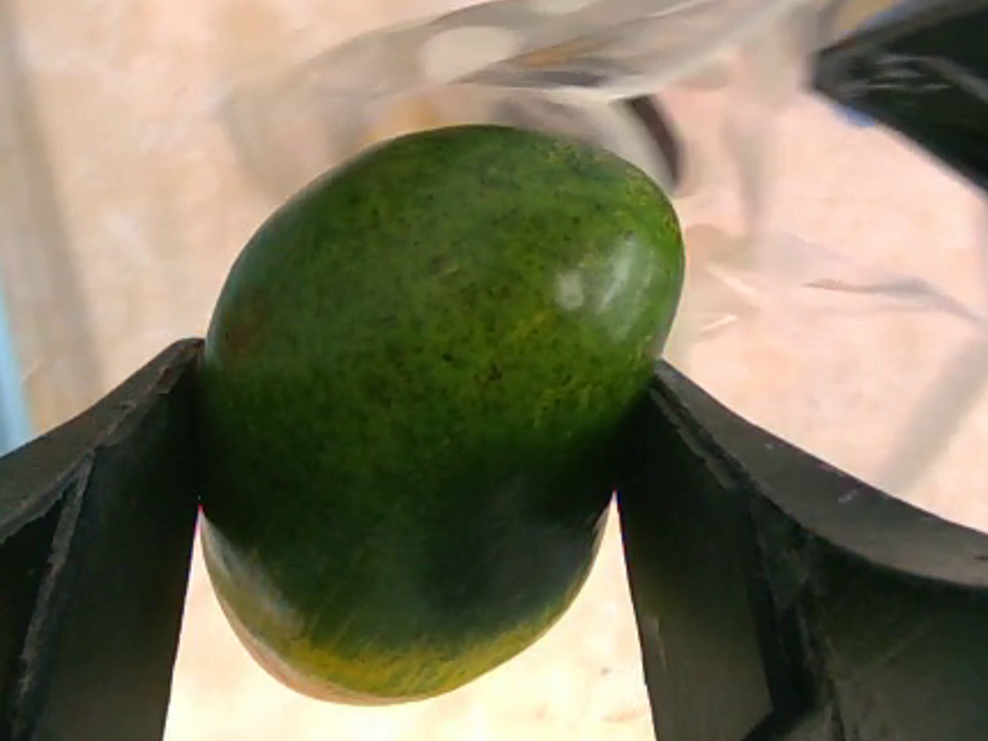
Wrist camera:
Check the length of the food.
~8.4cm
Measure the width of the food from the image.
~5.6cm
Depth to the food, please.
~10.4cm
